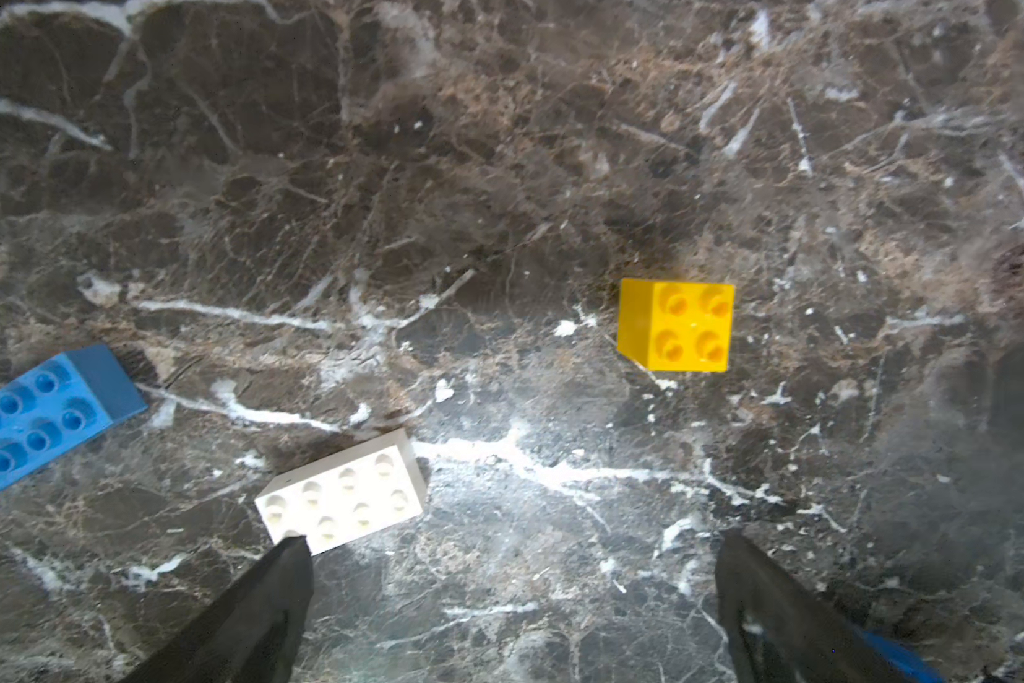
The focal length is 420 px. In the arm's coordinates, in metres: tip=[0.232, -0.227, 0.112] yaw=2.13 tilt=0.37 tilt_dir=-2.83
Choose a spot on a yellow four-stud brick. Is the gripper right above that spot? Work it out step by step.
Yellow four-stud brick: pixel (676, 327)
Spot straight below the gripper: (492, 415)
Offset right in the picture ≈ 0.067 m
Offset up in the picture ≈ 0.043 m
Picture right, in the arm's axes = (cos(yaw), sin(yaw)) = (cos(2.13), sin(2.13)) = (-0.531, 0.848)
Picture up, in the arm's axes = (-sin(yaw), cos(yaw)) = (-0.848, -0.531)
Move = offset right · picture right + offset up · picture up = 0.067 · (-0.531, 0.848) + 0.043 · (-0.848, -0.531) = (-0.072, 0.034) m
Target = tip + move = (0.232, -0.227) + (-0.072, 0.034) = (0.160, -0.193) m
Distance to move = √((-0.072)² + 0.034²) = 0.080 m
Lined up (within 0.02 m)? 0.080 ≥ 0.02, so no
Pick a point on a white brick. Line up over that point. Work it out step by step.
White brick: pixel (344, 492)
Spot straight below the gripper: (492, 415)
Offset right in the picture ≈ -0.065 m
Offset up in the picture ≈ -0.024 m
Picture right, in the arm's axes = (cos(yaw), sin(yaw)) = (cos(2.13), sin(2.13)) = (-0.531, 0.848)
Picture up, in the arm's axes = (-sin(yaw), cos(yaw)) = (-0.848, -0.531)
Move = offset right · picture right + offset up · picture up = -0.065 · (-0.531, 0.848) + (-0.024) · (-0.848, -0.531) = (0.055, -0.042) m
Target = tip + move = (0.232, -0.227) + (0.055, -0.042) = (0.287, -0.269) m
Distance to move = √(0.055² + (-0.042)²) = 0.069 m
Already lined up (within 0.02 m)? 0.069 ≥ 0.02, so no
